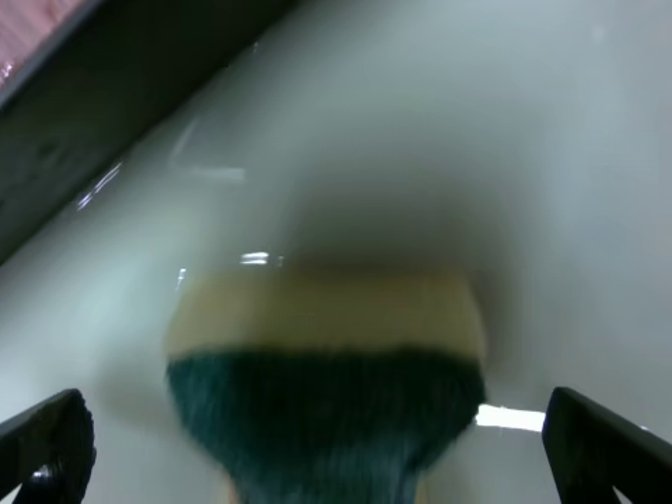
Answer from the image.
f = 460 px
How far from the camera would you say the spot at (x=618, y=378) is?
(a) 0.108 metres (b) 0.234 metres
(a)
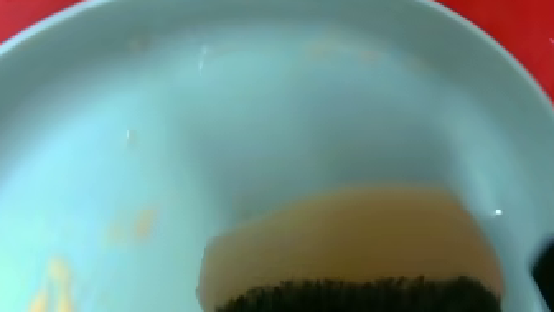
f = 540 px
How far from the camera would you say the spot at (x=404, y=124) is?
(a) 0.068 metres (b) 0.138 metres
(b)
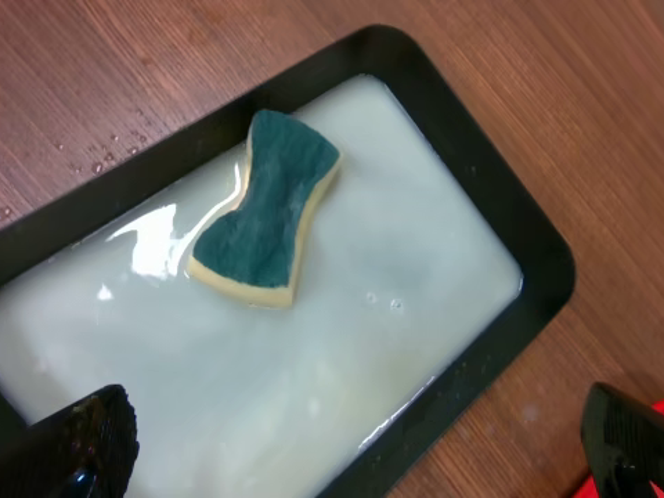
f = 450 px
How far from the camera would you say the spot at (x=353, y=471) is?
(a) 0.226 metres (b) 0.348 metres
(a)
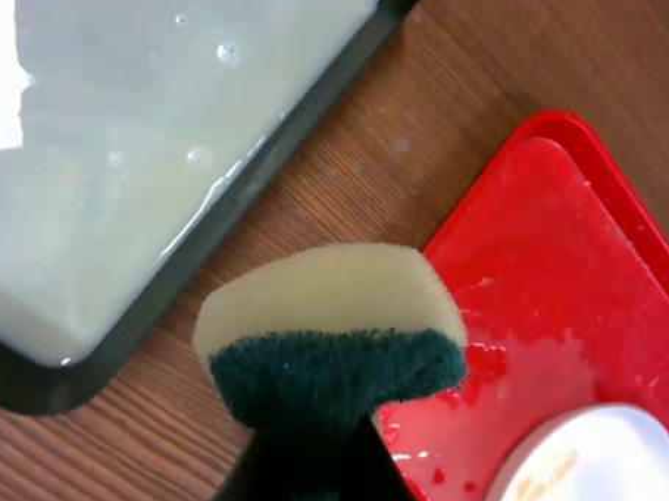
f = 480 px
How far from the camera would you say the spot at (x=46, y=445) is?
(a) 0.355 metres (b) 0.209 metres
(b)
